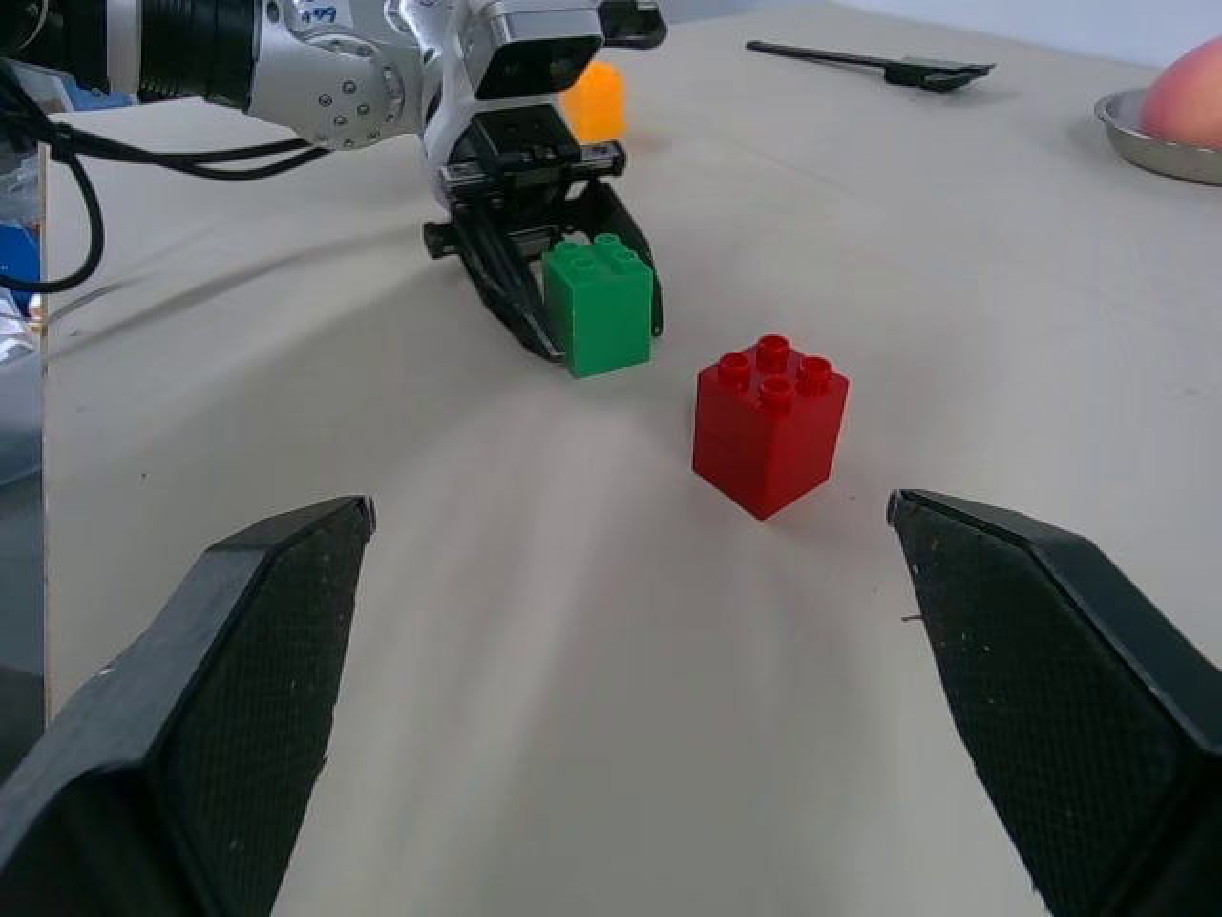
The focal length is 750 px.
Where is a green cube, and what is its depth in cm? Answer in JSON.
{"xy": [596, 285], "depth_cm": 26.2}
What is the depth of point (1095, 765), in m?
0.063
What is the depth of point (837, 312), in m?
0.312
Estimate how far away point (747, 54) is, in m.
0.687
